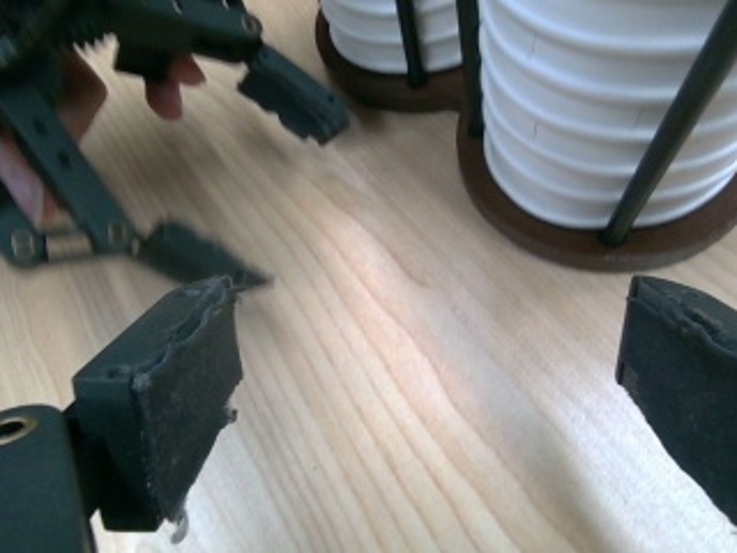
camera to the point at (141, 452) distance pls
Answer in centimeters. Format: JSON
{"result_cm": 6.6}
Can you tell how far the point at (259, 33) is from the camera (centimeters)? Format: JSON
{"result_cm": 18.4}
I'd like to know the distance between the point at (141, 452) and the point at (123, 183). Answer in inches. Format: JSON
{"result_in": 8.3}
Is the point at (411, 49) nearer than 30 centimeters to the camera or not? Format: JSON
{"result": true}
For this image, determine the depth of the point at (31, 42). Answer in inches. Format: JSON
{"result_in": 5.3}
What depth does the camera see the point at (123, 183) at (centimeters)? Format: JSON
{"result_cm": 24.4}
